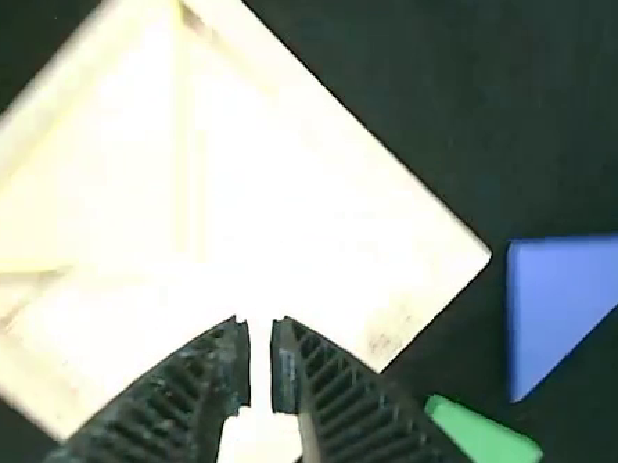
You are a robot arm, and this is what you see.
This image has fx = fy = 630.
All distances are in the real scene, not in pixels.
Q: Checking: how far is the spot at pixel <103, 438> from the spot at pixel <536, 381>? No need to be exact. Reply in plain English.
A: approx 14cm
Q: Give the depth of the spot at pixel <85, 100> relative to the camera. No need to be exact. Reply in plain English.
A: About 16cm.
Q: Depth check: is the spot at pixel <354, 429> in front of the spot at pixel <13, 322> from the camera's point of view? Answer yes or no.
A: yes
Q: Tell which is farther away: the spot at pixel <103, 438> or the spot at pixel <365, 115>. Reply in plain English.
A: The spot at pixel <365, 115> is deeper.
